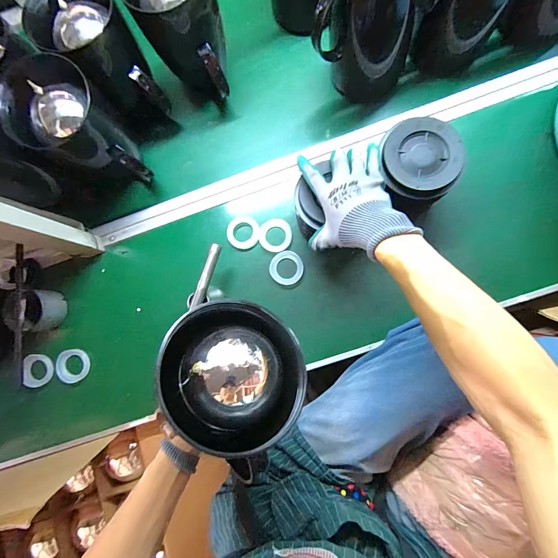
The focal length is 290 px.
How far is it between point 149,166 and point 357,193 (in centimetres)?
40.3

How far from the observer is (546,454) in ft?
0.648

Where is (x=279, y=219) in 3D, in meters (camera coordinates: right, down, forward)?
(0.000, -0.107, 0.521)

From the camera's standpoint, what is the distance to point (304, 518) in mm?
354

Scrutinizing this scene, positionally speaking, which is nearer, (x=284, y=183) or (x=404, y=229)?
(x=404, y=229)

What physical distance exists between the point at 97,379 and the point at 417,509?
1.945 ft

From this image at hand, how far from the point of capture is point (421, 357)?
0.369m

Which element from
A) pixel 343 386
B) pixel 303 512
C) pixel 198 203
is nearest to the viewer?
pixel 303 512

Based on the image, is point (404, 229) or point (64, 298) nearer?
point (404, 229)

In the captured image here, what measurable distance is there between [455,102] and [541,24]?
17.4cm

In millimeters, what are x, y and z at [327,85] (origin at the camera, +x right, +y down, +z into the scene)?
(89, -357, 530)

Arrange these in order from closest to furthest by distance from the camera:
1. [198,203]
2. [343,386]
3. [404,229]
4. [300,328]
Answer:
[404,229] < [343,386] < [300,328] < [198,203]

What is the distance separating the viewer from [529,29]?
1.613 feet

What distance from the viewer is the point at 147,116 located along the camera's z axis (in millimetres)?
521

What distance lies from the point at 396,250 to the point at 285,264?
0.765ft

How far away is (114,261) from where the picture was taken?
0.556 m

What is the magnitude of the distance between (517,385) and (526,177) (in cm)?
45.4

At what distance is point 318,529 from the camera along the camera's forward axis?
343 millimetres

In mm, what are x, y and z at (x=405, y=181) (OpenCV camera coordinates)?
(180, -139, 408)

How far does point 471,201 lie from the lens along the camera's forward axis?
1.711ft

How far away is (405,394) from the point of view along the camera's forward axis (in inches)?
14.25

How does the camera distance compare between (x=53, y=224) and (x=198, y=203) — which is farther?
(x=198, y=203)

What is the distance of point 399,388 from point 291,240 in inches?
11.38
